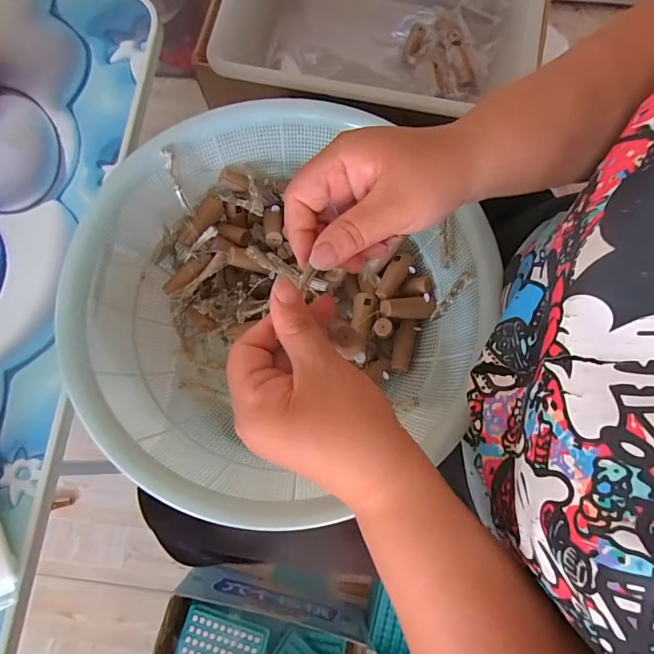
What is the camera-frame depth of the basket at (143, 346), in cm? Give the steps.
Edges: (55, 315), (498, 315)
Actual size across the line of sight: about 37.5 cm
Apparent size = 498 - 55 = 443 px
Focal length: about 420 px
Distance from the camera = focal length * actual size / apparent size = 420 * 37.5 / 443 = 35.6 cm
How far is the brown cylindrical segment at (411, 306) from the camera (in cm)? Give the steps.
Edges: (379, 308), (435, 308)
Actual size across the line of sight: about 5.1 cm
Apparent size = 435 - 379 = 56 px
Distance from the camera = focal length * actual size / apparent size = 420 * 5.1 / 56 = 38.2 cm
